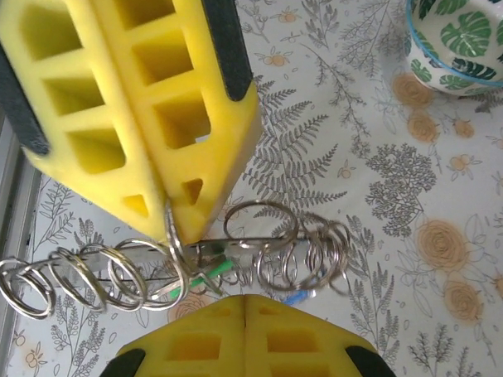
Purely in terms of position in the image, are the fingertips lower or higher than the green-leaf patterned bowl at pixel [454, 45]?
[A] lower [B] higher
A
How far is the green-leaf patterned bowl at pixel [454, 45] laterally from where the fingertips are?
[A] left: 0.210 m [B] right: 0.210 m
B
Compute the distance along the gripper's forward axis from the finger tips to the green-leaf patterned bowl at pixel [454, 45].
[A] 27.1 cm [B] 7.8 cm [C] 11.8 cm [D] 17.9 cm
A
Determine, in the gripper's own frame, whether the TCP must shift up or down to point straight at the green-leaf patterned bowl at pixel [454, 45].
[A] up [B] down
A
